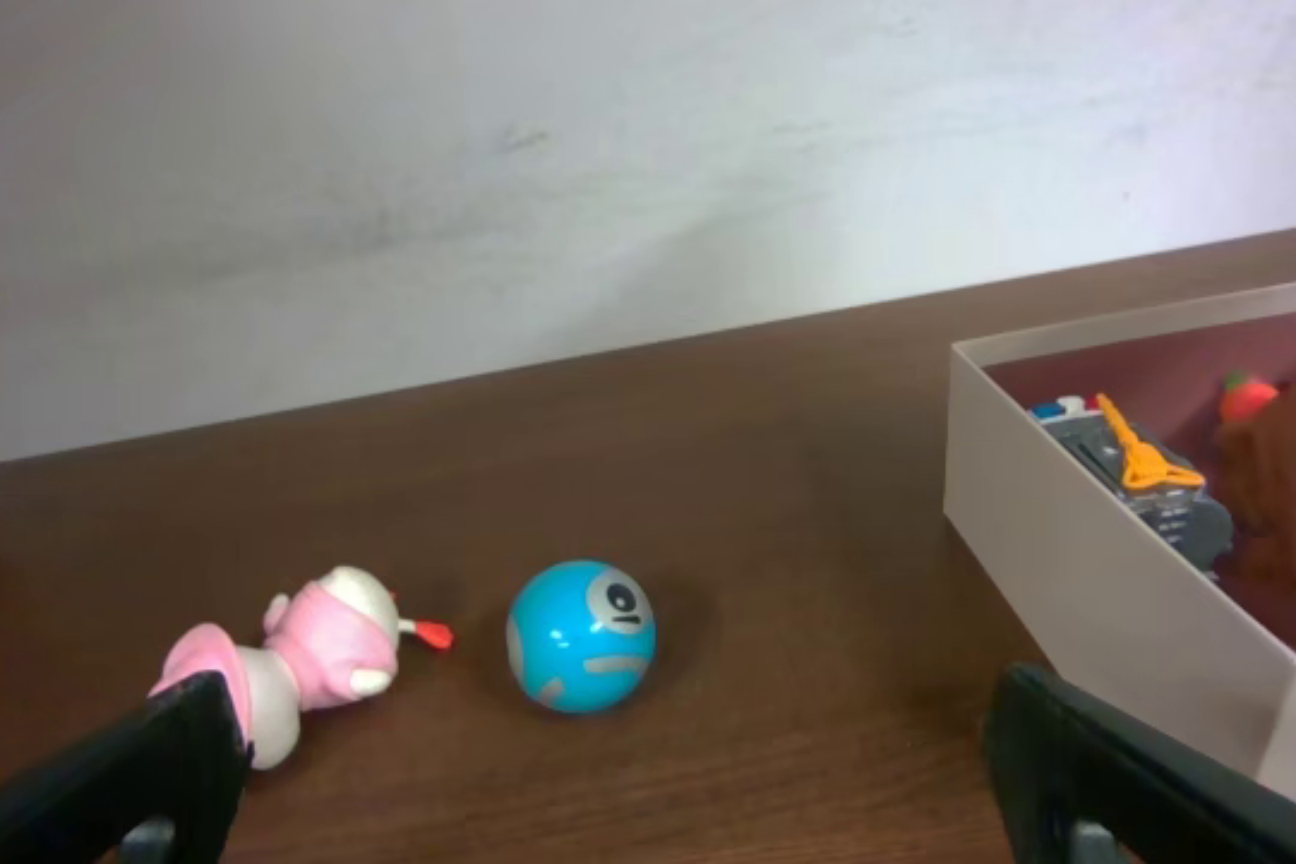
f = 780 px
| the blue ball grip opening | 2.2 inches. |
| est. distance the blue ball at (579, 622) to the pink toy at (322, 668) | 4.5 inches. |
